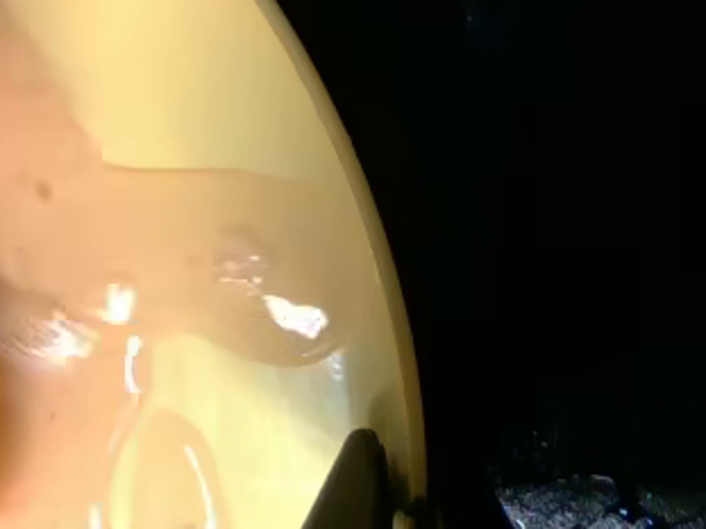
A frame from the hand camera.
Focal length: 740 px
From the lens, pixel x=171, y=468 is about 11.9 centimeters away.
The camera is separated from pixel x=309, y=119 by 10.0 centimeters.
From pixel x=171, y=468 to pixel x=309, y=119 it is 6.0 centimeters.
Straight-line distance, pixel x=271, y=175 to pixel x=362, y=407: 3.4 centimeters.
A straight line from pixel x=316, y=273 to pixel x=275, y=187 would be 1.4 centimeters long.
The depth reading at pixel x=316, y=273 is 10.3 centimeters.
